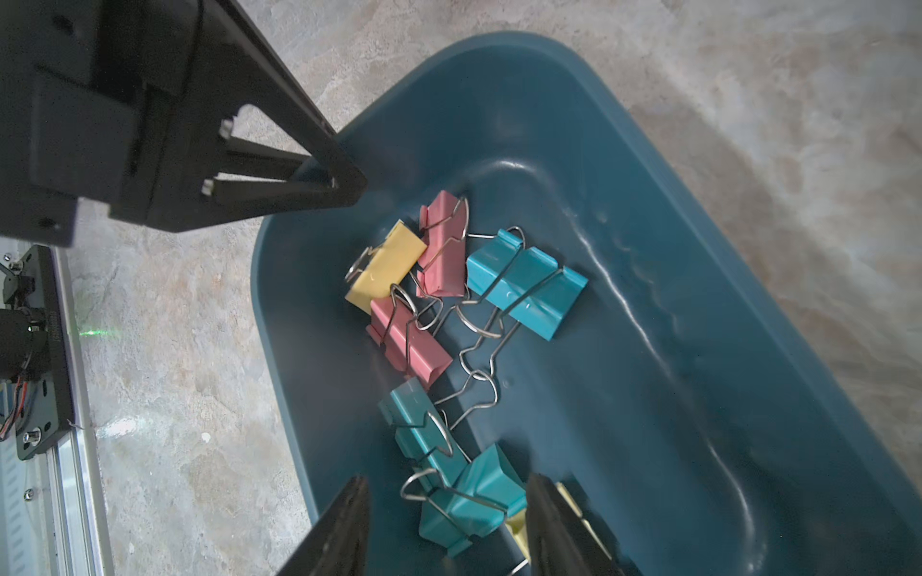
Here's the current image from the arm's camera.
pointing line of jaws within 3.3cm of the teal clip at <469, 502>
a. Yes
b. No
b. No
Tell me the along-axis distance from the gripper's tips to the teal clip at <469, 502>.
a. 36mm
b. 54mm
a. 36mm
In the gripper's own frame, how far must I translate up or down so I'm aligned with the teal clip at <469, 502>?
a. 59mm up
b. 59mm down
b. 59mm down
